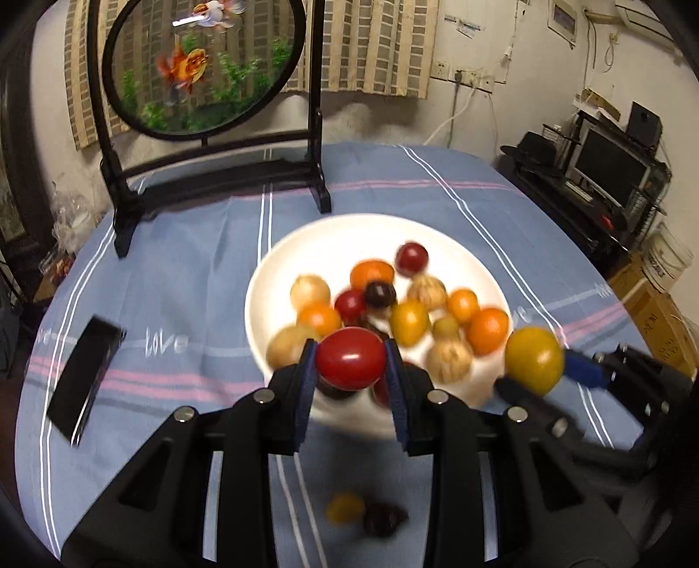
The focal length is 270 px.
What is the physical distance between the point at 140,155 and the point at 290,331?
114.6cm

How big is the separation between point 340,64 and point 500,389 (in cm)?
99.2

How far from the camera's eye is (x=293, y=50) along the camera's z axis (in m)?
0.264

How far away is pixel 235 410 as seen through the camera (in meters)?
0.070

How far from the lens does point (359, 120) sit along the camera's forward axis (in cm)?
94.2

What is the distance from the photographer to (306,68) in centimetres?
69.6

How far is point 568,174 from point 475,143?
2.162ft

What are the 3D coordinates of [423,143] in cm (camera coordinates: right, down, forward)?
(32.6, -58.6, 103.9)

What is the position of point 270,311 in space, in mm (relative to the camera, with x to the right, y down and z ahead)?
(-72, 32, 238)

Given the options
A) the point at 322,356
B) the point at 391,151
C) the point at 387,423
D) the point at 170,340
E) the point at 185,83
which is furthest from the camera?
the point at 391,151

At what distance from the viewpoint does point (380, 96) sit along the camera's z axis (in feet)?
2.881

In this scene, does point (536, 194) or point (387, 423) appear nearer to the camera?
point (387, 423)

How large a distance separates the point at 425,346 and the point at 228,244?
0.267 metres

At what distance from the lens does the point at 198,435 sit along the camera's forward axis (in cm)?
6.1

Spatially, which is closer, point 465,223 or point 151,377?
point 151,377

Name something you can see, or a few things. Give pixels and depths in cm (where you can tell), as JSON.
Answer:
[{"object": "black phone", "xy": [85, 380]}, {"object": "blue striped tablecloth", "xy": [175, 271], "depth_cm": 28.3}, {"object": "small yellow fruit", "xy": [345, 507], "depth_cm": 12.9}, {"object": "red tomato", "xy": [351, 359], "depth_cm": 10.7}, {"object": "black stand", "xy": [205, 70], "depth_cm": 24.4}, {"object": "white plate", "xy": [280, 267], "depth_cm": 26.9}]

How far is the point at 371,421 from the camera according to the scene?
0.173 metres

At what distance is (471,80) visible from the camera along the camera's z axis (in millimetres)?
850
